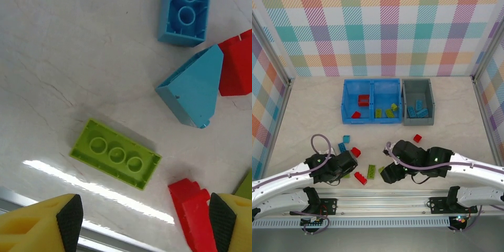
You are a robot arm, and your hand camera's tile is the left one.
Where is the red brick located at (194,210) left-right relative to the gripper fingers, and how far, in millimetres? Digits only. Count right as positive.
+37
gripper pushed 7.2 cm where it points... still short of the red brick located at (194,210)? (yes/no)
no
